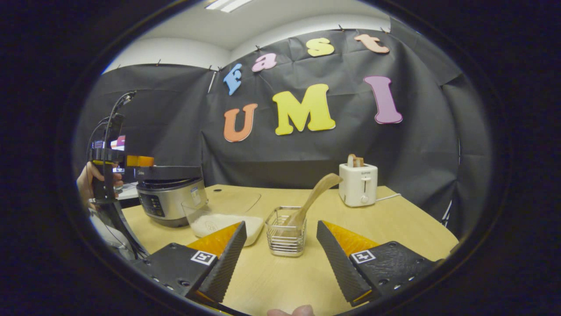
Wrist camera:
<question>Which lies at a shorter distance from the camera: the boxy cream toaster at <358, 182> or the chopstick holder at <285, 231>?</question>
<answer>the chopstick holder</answer>
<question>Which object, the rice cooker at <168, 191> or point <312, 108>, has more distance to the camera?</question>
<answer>point <312, 108></answer>
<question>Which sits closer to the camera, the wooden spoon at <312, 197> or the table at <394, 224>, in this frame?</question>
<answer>the wooden spoon</answer>
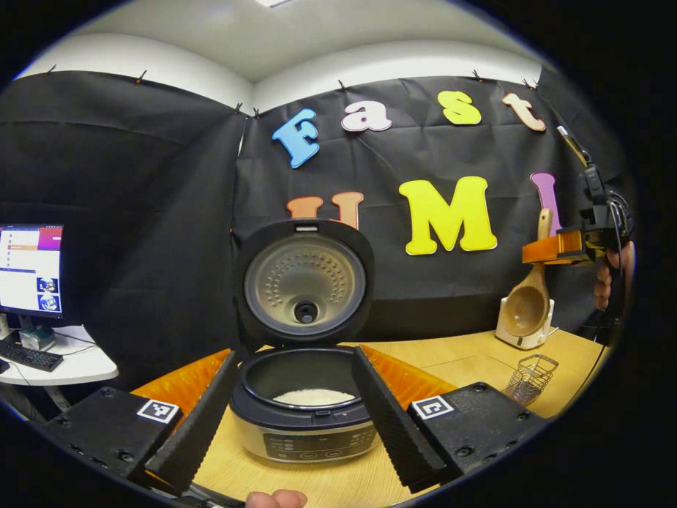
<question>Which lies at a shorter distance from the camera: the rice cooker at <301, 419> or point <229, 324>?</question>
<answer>the rice cooker at <301, 419></answer>
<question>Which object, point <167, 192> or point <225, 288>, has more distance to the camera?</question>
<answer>point <225, 288></answer>
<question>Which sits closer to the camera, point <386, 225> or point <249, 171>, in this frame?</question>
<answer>point <386, 225></answer>
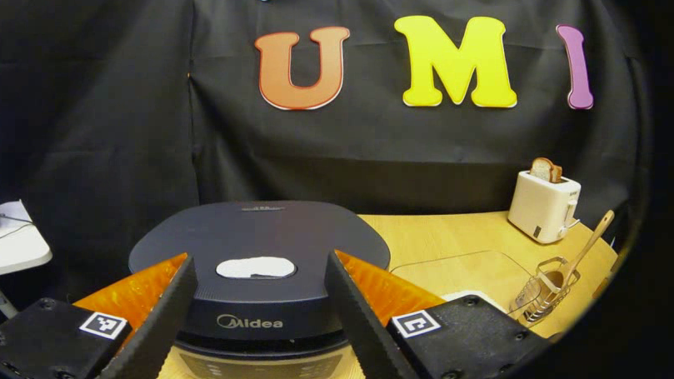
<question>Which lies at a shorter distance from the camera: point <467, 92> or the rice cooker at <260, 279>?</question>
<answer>the rice cooker at <260, 279></answer>
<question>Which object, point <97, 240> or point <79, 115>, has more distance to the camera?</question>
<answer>point <97, 240></answer>
